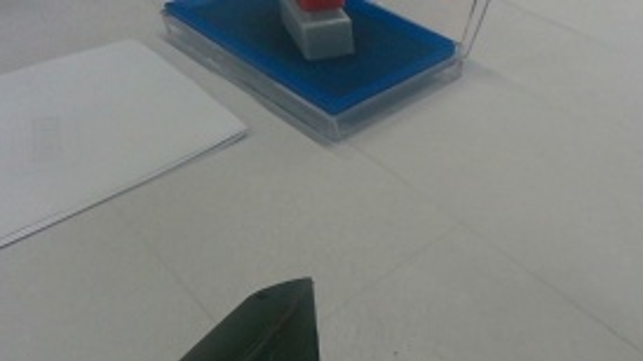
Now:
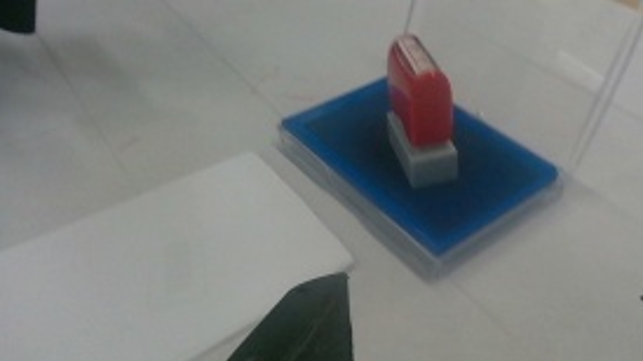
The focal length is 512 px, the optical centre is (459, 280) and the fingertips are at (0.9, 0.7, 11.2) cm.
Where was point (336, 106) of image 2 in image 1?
out of view
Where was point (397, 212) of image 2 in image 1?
[291, 80]
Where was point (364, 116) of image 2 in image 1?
[257, 5]
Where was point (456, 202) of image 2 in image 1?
[352, 69]
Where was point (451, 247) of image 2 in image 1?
[348, 107]
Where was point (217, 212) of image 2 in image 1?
[94, 90]
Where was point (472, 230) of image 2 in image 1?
[369, 92]
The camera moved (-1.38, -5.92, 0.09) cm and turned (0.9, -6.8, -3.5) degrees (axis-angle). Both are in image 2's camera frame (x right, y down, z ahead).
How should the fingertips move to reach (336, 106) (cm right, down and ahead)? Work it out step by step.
In image 1: out of view, so can't triangulate
Depth by eye ≈ 29.2 cm
Right of the camera = (x - centre x) * depth / focal length = (336 - 459) * 29.2 / 512 = -7.0 cm
Down from the camera = (y - centre y) * depth / focal length = (106 - 280) * 29.2 / 512 = -9.9 cm
From the fingertips = (right, down, depth) - fingertips = (-7.0, -9.9, 29.2) - (0.9, 0.7, 11.2) = (-7.9, -10.6, 18.0) cm
Would the fingertips close on that exact spot? no
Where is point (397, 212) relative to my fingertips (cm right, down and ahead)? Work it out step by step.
In image 1: (291, 80)
Lens distortion: small
Corrected for the turn = (291, 80) rotated by (-0.9, 6.8, 3.5) degrees = (369, 87)
Disparity in y = 87 - 212 = -125 px
Pixels from centre = 87 - 280 = -193 px
Depth = (focal length * move down - pixels from centre * move ahead) / disparity = (512 * (-5.92) - (-193) * 0.09) / (-125) = (-3031.04 - (-17.37)) / (-125) = -3013.67 / (-125) = 24.1 cm
Right of the camera = (x - centre x) * depth / focal length = (397 - 459) * 24.1 / 512 = -2.9 cm
Down from the camera = (y - centre y) * depth / focal length = (212 - 280) * 24.1 / 512 = -3.2 cm
From the fingertips = (right, down, depth) - fingertips = (-2.9, -3.2, 24.1) - (0.9, 0.7, 11.2) = (-3.8, -3.9, 12.9) cm
Would the fingertips close on that exact spot? no
